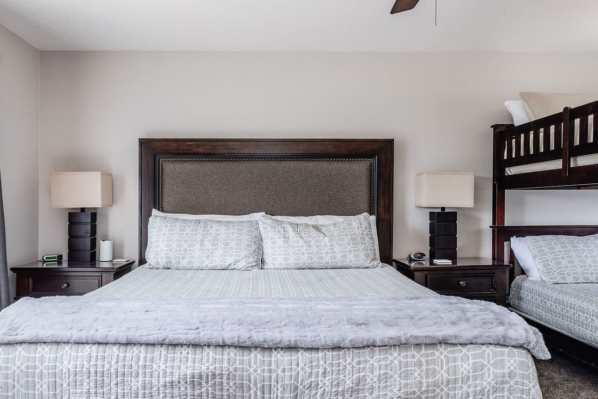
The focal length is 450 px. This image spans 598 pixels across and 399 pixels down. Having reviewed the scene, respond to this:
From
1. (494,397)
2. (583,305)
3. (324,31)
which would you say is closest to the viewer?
(494,397)

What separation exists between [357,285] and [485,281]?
1.34m

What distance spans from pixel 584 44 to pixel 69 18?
3.79 m

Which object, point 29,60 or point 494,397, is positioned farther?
point 29,60

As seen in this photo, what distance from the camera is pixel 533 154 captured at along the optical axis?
10.2 feet

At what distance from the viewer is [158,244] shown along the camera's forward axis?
306cm

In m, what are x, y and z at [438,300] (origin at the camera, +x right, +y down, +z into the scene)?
(0.57, 0.41, 1.81)

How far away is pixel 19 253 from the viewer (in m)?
3.26

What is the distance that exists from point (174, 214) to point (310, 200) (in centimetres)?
107

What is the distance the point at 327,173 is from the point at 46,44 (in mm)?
2388

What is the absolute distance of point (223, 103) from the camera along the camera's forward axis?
3644 millimetres

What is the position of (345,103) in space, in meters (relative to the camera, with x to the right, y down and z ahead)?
(0.38, -0.78, 3.68)

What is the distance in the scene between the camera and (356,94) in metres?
3.69

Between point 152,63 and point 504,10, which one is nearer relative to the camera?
point 504,10

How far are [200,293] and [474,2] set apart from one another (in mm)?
2346

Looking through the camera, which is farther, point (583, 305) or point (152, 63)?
point (152, 63)

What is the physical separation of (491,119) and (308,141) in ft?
5.09

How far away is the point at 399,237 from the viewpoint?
12.1ft

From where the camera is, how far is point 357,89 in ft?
12.1

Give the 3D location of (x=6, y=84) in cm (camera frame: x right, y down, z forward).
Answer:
(-204, -80, 315)

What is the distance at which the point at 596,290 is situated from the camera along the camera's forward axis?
293cm

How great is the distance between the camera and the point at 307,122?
12.0 ft

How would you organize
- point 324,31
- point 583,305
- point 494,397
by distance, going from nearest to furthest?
1. point 494,397
2. point 583,305
3. point 324,31
